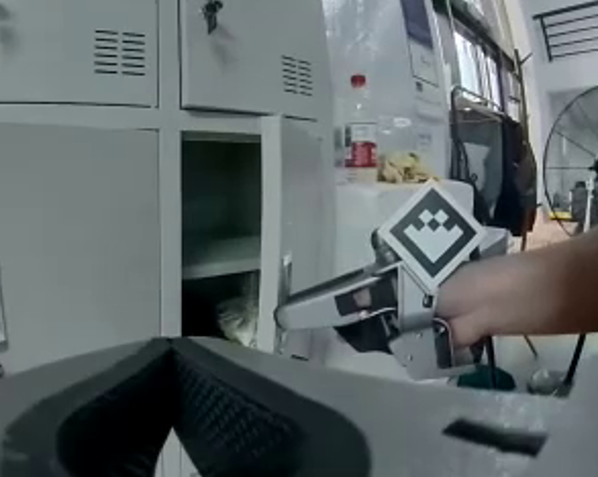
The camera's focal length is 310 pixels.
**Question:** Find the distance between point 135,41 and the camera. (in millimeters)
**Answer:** 306 mm

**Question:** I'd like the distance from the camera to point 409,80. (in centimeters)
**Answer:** 85.9 cm

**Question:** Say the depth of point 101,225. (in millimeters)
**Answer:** 306 mm

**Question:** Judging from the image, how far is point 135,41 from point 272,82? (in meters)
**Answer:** 0.220 m

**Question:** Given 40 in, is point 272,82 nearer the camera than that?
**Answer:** yes

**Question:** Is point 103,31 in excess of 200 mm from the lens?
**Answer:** yes

